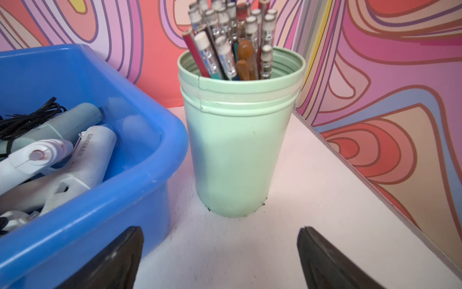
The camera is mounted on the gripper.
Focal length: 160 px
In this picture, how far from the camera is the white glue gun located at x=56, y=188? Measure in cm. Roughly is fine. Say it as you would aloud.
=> Eighteen centimetres.
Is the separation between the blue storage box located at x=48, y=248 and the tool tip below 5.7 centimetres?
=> No.
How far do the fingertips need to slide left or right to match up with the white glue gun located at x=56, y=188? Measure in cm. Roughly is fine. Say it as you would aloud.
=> Left by eighteen centimetres.
